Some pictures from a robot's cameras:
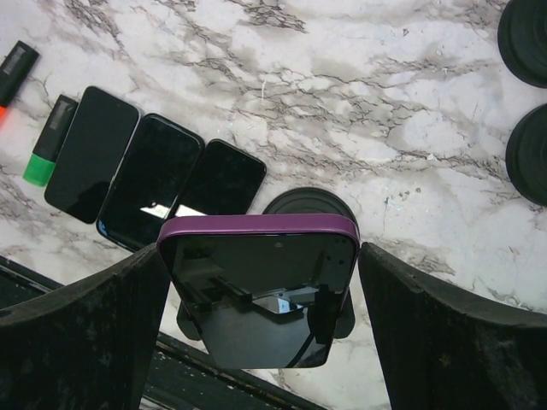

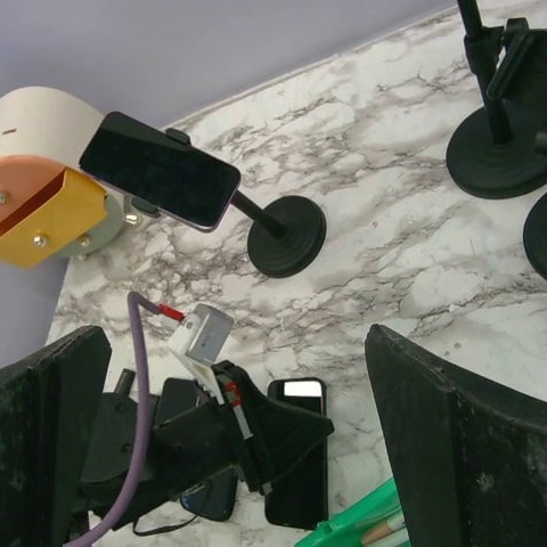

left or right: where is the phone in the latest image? Left
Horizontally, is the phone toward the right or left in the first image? Left
